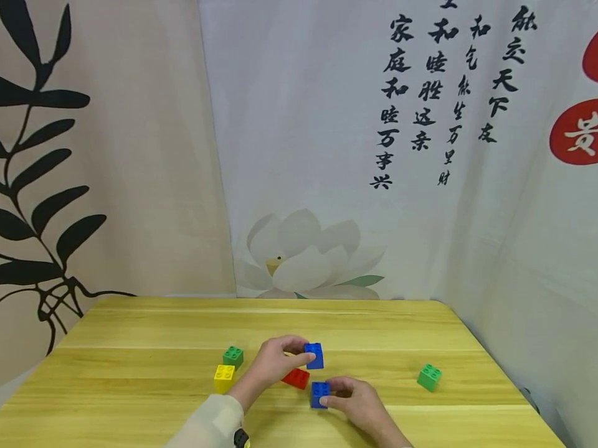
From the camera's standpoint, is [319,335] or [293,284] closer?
[319,335]

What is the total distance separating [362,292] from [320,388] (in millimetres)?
361

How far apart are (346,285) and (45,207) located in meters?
0.752

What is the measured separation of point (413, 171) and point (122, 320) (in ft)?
2.637

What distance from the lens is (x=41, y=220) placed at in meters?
0.602

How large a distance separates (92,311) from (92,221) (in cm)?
26.6

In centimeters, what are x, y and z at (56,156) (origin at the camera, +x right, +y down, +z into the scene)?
(-49.6, -15.4, 58.6)

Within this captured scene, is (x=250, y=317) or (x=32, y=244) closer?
(x=32, y=244)

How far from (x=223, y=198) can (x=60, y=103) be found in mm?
367

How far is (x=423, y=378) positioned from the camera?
0.607m

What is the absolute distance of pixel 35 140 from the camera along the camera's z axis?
21.53 inches

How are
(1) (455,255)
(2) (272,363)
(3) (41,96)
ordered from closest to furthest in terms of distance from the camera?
(2) (272,363) < (3) (41,96) < (1) (455,255)

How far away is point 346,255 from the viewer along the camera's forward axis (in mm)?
797

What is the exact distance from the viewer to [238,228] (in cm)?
73.1

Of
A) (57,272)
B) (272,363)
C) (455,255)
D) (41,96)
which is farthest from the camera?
(455,255)

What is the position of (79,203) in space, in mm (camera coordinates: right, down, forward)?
(-503, -51, 659)

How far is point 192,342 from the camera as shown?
676 millimetres

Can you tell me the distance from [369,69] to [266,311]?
0.662 meters

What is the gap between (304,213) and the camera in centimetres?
73.0

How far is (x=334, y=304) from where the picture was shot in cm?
83.6

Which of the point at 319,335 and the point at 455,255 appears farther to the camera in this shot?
the point at 455,255

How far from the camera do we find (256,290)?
2.744 ft

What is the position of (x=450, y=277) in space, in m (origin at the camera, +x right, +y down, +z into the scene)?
(0.416, 0.165, 0.845)
